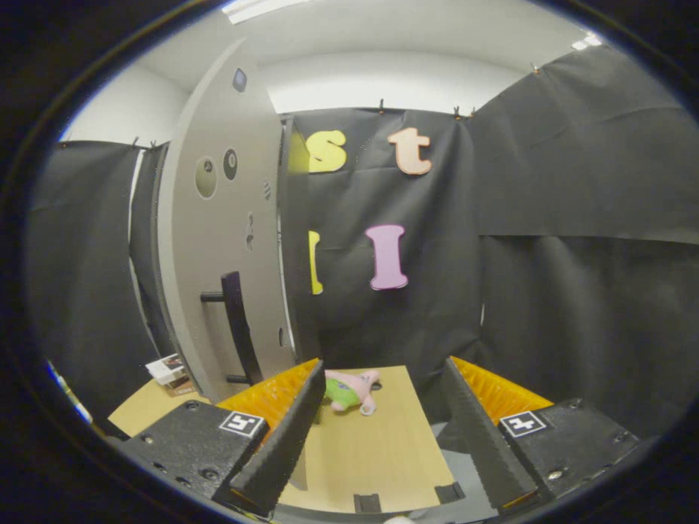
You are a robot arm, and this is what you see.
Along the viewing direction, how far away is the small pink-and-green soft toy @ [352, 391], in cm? Roughly 72.8 cm
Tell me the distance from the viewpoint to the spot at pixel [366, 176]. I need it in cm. Roughly 108.3 cm
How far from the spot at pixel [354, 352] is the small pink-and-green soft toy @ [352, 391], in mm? Roughly 440 mm
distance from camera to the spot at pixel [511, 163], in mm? Roughly 759 mm
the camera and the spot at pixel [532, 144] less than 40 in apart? Yes
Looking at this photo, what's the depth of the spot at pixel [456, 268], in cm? Roughly 110.4 cm
